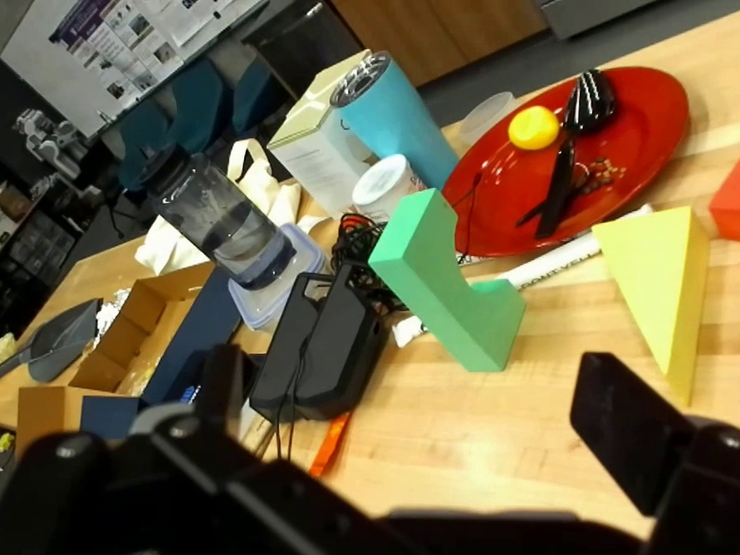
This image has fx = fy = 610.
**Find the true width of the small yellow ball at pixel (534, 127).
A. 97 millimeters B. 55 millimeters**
B. 55 millimeters

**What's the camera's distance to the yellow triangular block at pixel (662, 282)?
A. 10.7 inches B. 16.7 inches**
B. 16.7 inches

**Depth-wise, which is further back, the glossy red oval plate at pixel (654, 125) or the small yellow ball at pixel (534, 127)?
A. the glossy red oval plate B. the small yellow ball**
B. the small yellow ball

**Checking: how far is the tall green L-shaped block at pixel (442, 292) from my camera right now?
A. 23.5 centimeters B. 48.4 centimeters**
B. 48.4 centimeters

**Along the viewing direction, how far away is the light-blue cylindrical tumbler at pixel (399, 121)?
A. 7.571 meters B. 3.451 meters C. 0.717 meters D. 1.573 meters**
C. 0.717 meters

